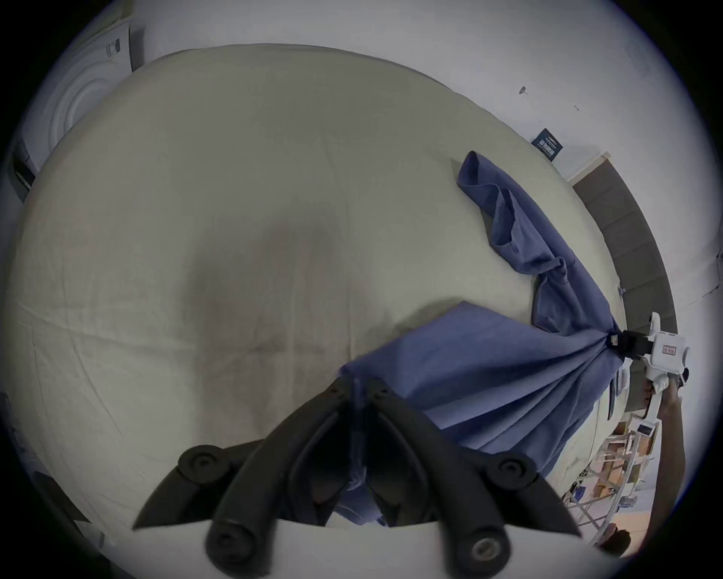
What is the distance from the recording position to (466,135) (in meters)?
0.304

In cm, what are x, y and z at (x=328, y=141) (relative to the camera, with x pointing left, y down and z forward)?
(3.3, -15.0, 18.1)

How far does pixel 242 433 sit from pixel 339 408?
7.1 cm

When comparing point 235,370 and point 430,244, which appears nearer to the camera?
point 235,370

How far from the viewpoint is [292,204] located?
0.146 meters

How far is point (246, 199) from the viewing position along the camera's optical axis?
13.7 centimetres

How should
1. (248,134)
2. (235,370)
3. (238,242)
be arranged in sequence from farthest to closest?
(248,134)
(238,242)
(235,370)

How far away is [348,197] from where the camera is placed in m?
0.162

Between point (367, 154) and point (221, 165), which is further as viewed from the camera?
point (367, 154)

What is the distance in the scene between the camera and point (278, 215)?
14.0 centimetres

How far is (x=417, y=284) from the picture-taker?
0.510 ft

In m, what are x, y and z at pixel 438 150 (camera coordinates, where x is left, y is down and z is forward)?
(-0.105, -0.190, 0.238)

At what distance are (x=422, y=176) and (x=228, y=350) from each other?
23.1cm

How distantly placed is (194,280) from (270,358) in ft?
0.236

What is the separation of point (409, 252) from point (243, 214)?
0.128 meters

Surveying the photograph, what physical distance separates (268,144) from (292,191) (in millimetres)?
71

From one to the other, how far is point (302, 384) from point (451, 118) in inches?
19.78

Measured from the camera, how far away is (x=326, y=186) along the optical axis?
0.160m

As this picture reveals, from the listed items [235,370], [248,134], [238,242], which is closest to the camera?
[235,370]

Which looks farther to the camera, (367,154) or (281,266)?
(367,154)

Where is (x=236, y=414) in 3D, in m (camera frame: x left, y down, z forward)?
(0.073, 0.072, 0.097)

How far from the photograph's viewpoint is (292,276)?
0.131m

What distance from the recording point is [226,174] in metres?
0.138
